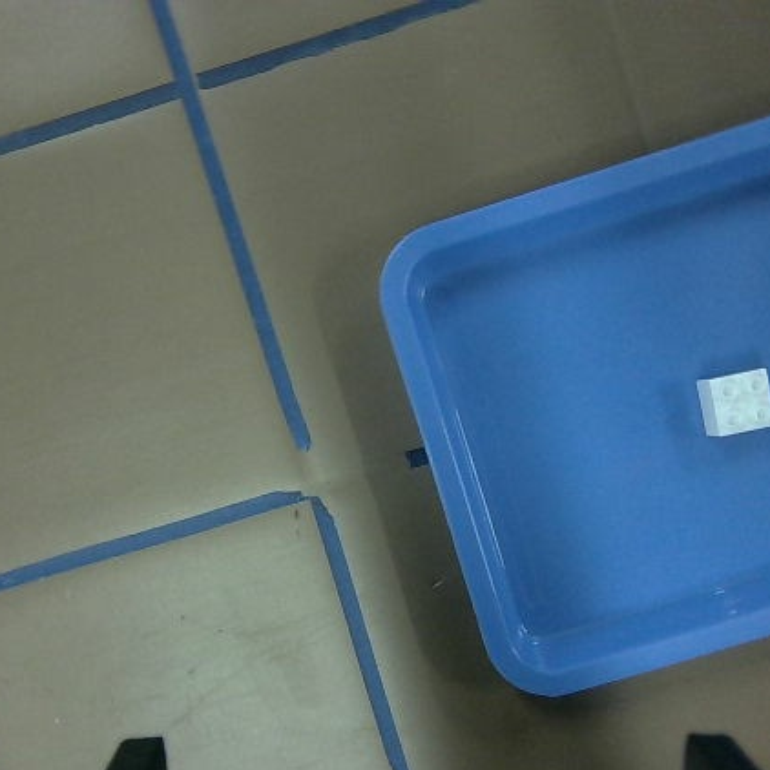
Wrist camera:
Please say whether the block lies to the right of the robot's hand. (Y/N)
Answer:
Y.
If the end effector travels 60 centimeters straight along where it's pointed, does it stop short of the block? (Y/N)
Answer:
N.
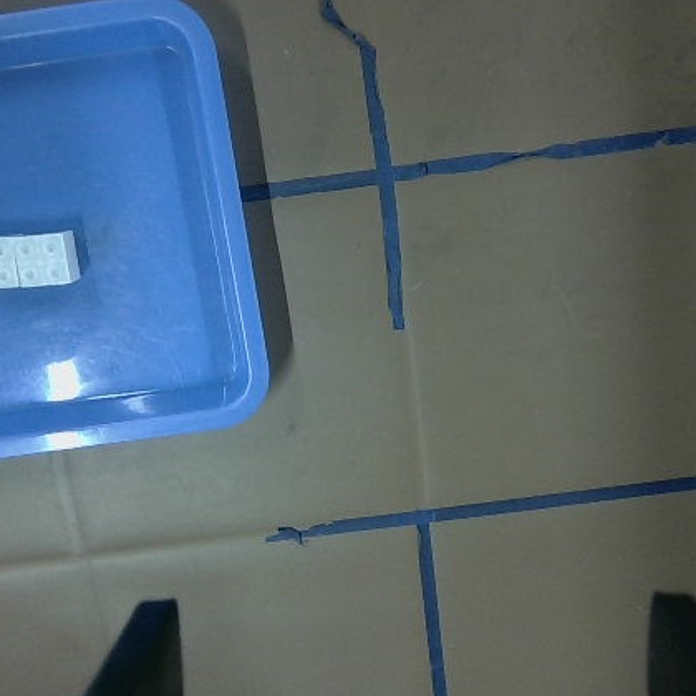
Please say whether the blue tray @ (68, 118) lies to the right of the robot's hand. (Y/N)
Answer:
N.
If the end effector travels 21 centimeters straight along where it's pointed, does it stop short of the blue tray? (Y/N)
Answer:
Y.
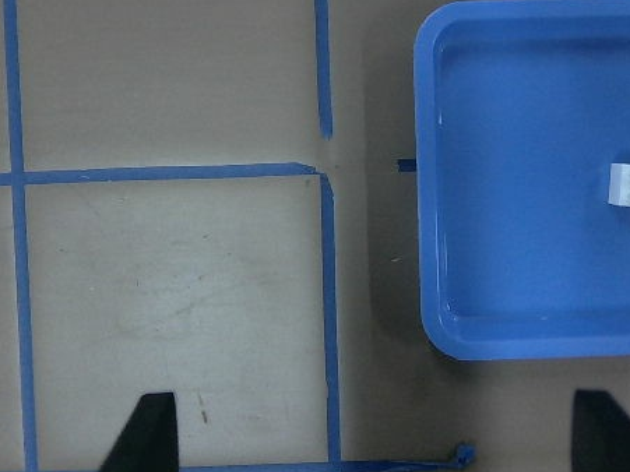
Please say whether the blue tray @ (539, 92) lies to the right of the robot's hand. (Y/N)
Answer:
Y.
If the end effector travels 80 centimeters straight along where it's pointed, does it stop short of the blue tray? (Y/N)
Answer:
N.
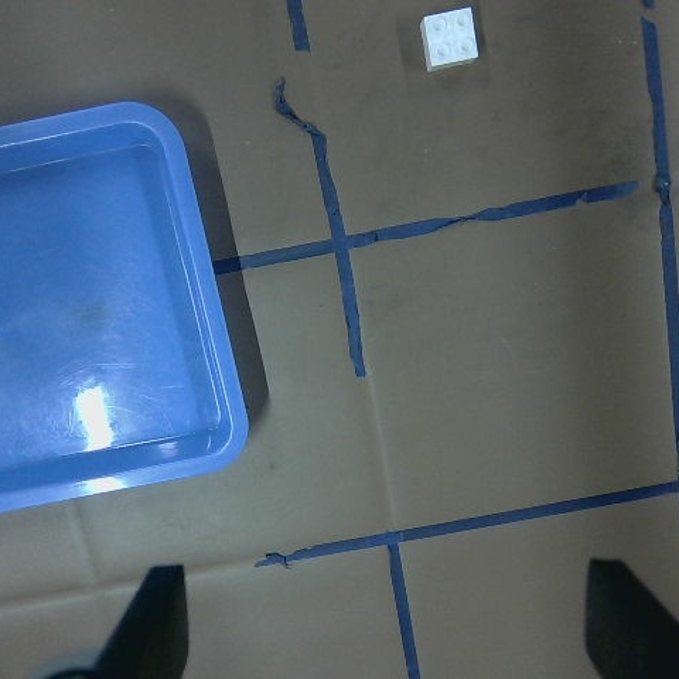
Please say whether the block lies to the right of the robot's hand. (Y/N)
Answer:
Y.
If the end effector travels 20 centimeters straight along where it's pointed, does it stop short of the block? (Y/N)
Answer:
Y.
